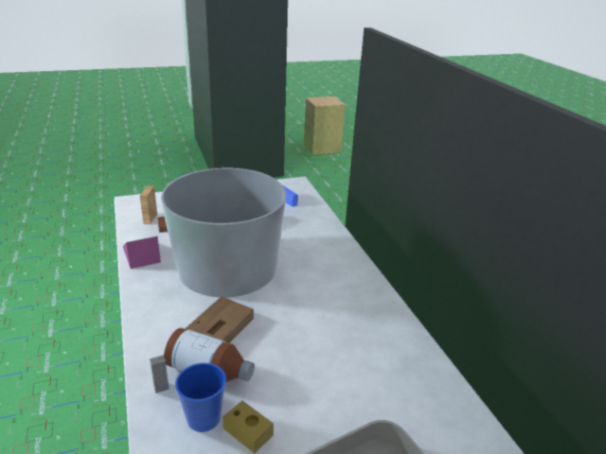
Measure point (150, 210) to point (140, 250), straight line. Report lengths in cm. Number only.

18.3

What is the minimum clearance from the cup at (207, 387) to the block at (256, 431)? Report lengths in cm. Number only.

0.8

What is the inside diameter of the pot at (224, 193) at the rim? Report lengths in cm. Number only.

23.4

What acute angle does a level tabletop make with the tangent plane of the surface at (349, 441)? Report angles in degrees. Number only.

90

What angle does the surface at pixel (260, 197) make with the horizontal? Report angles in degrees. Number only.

85

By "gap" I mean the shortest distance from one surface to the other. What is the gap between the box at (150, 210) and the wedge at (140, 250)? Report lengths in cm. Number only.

7.2

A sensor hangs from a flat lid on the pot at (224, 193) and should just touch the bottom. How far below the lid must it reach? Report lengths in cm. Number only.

17.3

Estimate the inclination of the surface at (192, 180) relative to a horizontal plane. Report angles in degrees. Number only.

85

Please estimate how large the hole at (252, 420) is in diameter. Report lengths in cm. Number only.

2.0

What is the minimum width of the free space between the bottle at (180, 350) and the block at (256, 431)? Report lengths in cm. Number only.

3.7

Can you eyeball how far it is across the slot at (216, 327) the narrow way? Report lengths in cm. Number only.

1.4

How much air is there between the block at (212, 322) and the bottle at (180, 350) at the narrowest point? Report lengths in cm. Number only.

1.3

